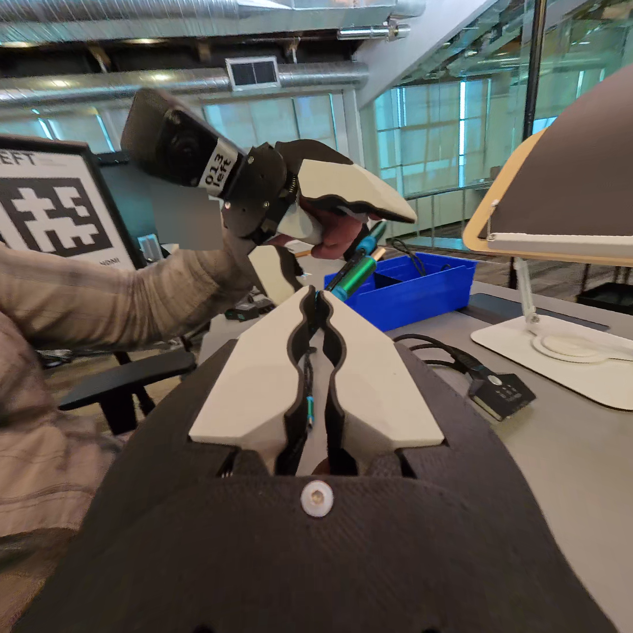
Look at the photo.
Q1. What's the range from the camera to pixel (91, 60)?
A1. The distance between the lens and pixel (91, 60) is 342.2 centimetres.

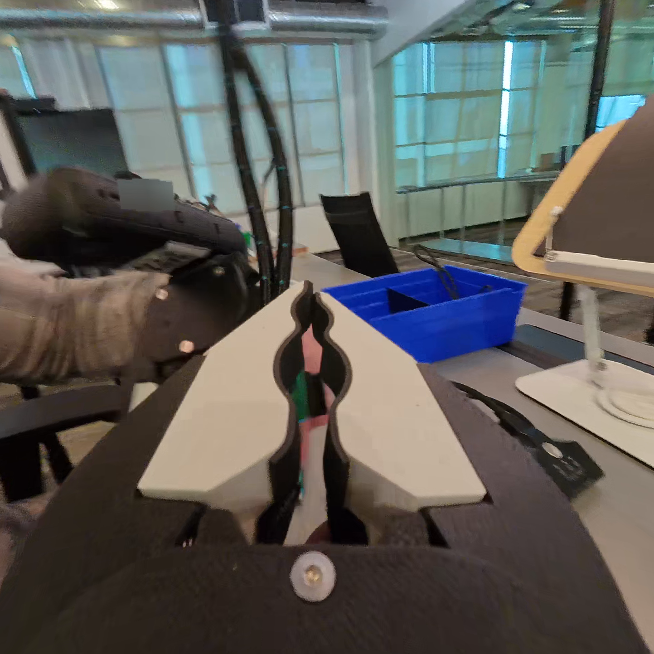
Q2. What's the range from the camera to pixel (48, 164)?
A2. The distance between the lens and pixel (48, 164) is 317.1 centimetres.

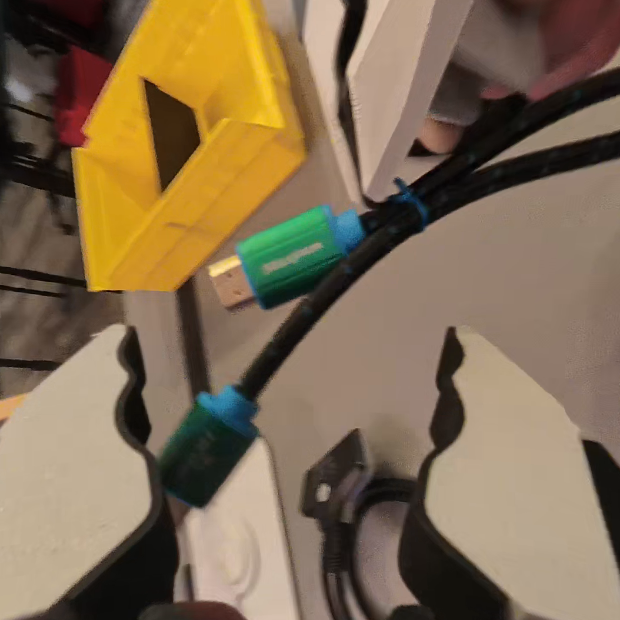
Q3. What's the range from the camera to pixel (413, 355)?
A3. The distance between the lens and pixel (413, 355) is 36.0 centimetres.

